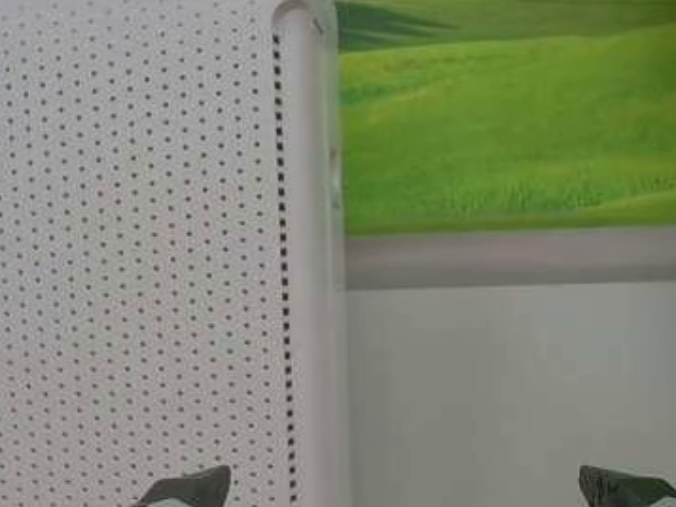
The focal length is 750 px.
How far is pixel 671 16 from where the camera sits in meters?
1.103

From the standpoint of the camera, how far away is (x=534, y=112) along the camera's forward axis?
1132 millimetres

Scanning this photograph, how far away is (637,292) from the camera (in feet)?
3.664

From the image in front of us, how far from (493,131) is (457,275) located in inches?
8.86

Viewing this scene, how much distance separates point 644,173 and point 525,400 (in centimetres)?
38.9

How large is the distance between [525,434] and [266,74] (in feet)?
2.386

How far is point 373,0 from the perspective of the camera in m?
1.160

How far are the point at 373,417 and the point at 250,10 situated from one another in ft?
2.269

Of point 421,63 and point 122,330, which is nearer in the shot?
point 122,330

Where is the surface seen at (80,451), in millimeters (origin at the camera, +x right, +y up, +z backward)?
(-252, -195, -728)

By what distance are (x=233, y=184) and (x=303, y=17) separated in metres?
0.170

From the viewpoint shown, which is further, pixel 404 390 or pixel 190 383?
pixel 404 390

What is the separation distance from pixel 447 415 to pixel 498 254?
26.5 centimetres

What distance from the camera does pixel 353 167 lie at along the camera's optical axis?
1.169 m

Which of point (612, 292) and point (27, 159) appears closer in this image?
point (27, 159)

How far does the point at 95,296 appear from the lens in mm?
722

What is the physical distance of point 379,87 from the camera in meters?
1.162

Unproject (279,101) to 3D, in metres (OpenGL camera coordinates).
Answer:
(-0.053, 0.139, -0.700)

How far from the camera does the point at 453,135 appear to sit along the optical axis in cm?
114.8

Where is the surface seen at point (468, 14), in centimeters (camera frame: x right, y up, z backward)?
(19.7, 35.8, -114.2)

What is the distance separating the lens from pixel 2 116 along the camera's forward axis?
0.729 metres
